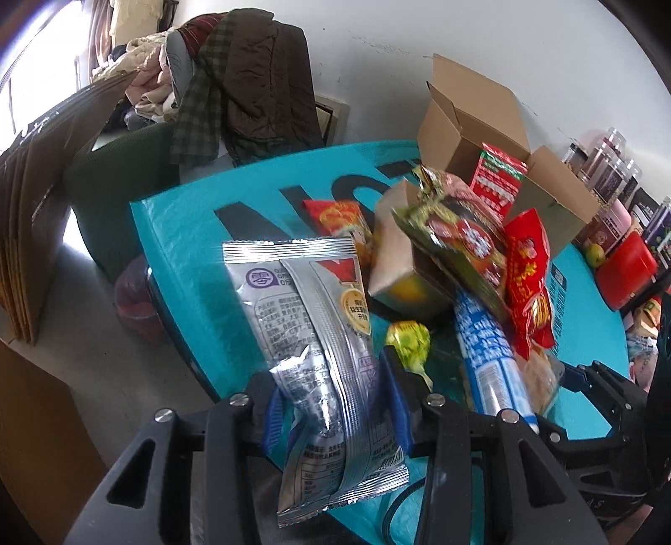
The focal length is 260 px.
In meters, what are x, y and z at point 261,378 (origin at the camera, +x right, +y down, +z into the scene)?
(-0.027, 0.035, 0.087)

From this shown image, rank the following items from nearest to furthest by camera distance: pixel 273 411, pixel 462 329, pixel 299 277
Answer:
pixel 273 411, pixel 299 277, pixel 462 329

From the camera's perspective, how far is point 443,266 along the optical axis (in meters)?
0.120

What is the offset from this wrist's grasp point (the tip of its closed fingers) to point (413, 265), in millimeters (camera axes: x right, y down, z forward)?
(42, -44, 0)

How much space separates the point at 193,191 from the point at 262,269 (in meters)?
0.131

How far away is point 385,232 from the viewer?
0.168 metres

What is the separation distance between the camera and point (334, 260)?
11.3 cm

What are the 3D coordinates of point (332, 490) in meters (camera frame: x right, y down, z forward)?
(-0.001, 0.081, 0.076)

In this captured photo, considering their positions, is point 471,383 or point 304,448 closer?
point 304,448

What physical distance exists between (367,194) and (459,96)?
35.5 cm

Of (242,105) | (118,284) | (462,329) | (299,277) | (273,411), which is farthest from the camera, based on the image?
(118,284)

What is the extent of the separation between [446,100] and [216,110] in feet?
1.833

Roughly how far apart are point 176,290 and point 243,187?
10.9cm

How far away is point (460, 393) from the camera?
14.3 centimetres

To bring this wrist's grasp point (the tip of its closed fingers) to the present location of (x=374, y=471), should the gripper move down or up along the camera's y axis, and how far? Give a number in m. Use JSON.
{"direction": "down", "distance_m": 0.042}

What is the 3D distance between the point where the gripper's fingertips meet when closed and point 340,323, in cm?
3.8

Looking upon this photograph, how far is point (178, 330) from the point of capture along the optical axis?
12.0cm

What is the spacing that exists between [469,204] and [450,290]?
50 millimetres

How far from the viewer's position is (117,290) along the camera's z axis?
0.578m

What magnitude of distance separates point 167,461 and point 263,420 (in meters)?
0.033

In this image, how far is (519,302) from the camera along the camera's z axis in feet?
0.355

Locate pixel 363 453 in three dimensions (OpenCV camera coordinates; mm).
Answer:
(11, 64, 81)

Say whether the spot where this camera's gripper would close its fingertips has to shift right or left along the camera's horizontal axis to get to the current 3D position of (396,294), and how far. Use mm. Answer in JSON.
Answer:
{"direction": "right", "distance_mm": 37}

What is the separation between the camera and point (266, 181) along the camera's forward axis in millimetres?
209

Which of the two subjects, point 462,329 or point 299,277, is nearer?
point 299,277

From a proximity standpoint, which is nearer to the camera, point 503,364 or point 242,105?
point 503,364

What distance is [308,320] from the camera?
0.095 metres
